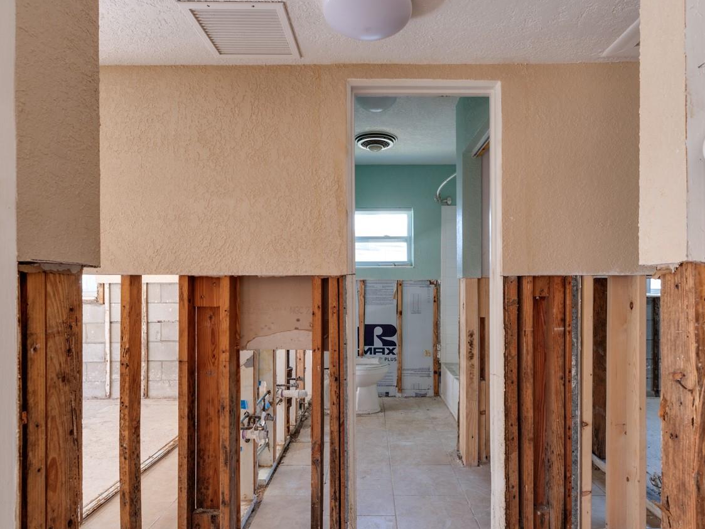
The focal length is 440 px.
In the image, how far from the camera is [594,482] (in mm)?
2730

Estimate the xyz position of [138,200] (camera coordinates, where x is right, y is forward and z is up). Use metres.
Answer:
(-0.98, 2.09, 0.29)

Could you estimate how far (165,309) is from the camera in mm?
4884

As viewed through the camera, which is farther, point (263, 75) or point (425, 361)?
point (425, 361)

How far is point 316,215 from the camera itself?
205 cm

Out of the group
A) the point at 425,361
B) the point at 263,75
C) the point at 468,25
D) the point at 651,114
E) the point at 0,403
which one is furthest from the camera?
the point at 425,361

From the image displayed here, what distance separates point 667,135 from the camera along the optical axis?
2.79 ft

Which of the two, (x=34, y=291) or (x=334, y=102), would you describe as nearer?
(x=34, y=291)

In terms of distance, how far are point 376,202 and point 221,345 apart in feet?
11.9

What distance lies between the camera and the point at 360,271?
5330mm

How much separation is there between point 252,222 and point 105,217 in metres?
0.68

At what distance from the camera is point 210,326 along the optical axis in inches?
84.6

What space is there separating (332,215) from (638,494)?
1.96 m

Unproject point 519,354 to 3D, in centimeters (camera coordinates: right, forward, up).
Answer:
(80, 203, -43)

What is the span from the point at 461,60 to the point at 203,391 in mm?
1967

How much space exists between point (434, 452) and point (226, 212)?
7.78 ft

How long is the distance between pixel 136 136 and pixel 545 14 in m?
1.81

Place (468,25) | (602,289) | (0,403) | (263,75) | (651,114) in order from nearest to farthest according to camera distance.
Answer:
1. (0,403)
2. (651,114)
3. (468,25)
4. (263,75)
5. (602,289)

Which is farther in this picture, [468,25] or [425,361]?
[425,361]

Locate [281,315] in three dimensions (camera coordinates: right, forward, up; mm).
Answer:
(-350, 2189, -260)

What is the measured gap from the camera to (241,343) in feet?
7.12

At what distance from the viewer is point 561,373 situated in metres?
2.00

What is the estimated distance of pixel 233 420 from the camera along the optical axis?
2085 mm
